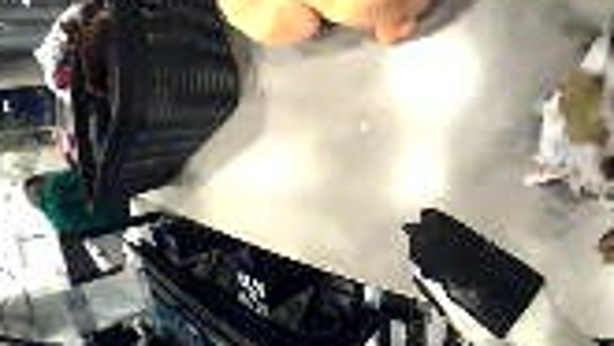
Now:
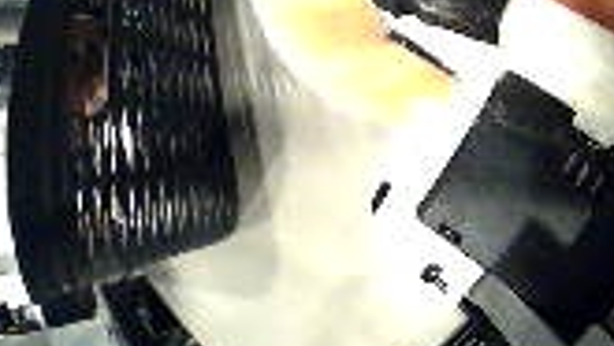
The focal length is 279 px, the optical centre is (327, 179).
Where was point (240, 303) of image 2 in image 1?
[246, 156]
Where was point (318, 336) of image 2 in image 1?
[296, 138]
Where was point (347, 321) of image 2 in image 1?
[310, 113]
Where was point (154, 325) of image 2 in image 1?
[180, 252]
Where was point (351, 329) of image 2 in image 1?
[313, 117]
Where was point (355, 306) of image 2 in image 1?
[312, 100]
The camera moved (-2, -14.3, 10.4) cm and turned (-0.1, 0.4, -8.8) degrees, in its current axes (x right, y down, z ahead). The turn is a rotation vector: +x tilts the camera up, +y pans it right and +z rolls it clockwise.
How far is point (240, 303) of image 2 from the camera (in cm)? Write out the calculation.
Match in image 1: (246, 156)
Lens distortion: too large to triangulate
Estimated depth ~ 21.3 cm
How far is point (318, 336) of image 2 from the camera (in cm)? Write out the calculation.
Match in image 1: (296, 138)
Lens distortion: too large to triangulate
Estimated depth ~ 16.2 cm
